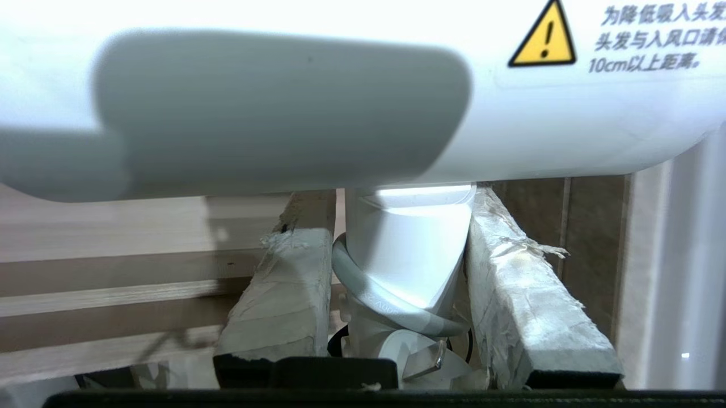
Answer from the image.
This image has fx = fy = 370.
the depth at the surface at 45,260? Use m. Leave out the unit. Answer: 0.349
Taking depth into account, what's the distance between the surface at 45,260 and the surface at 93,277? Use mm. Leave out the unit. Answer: 51
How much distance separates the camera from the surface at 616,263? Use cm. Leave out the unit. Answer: 27.2
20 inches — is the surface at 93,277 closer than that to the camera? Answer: Yes.
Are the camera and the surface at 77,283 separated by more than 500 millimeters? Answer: No.
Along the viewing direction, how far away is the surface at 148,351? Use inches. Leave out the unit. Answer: 11.0
